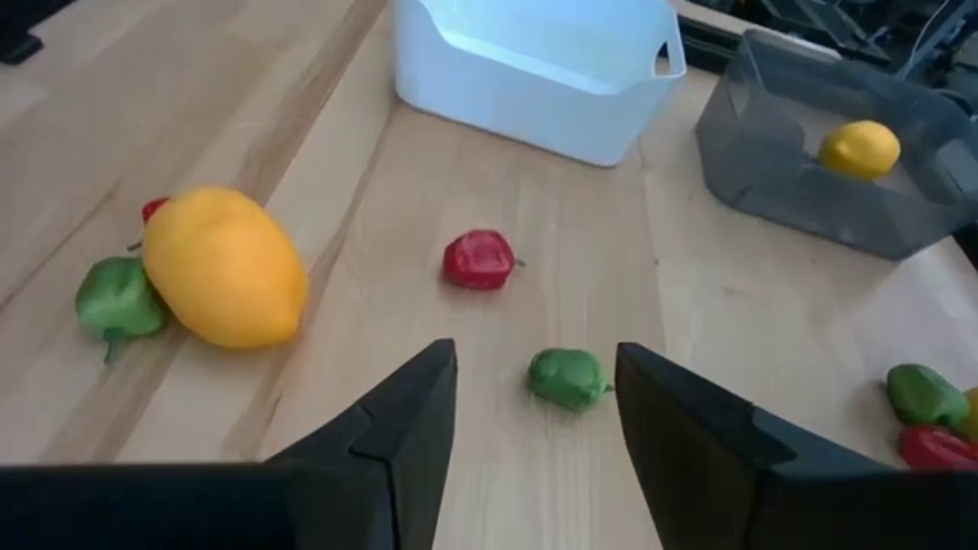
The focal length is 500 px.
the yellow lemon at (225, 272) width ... 51 mm
